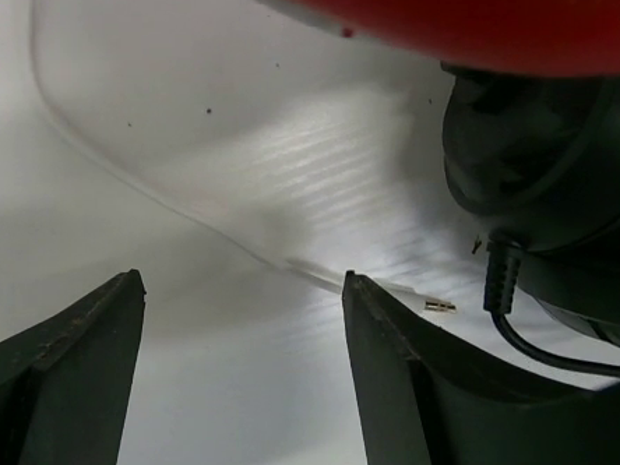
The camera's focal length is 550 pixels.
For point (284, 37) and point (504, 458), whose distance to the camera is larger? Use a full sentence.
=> Between point (284, 37) and point (504, 458), the object deeper in the scene is point (284, 37).
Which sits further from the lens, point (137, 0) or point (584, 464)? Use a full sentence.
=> Ranking point (584, 464) and point (137, 0) by depth, the farther comes out as point (137, 0).
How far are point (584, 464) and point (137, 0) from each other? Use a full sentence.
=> Between point (584, 464) and point (137, 0), the distance is 15.4 cm.
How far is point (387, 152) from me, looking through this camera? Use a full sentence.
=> From where the picture was taken, point (387, 152) is about 17.7 cm away.
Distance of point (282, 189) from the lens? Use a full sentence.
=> The camera is separated from point (282, 189) by 17.3 cm.
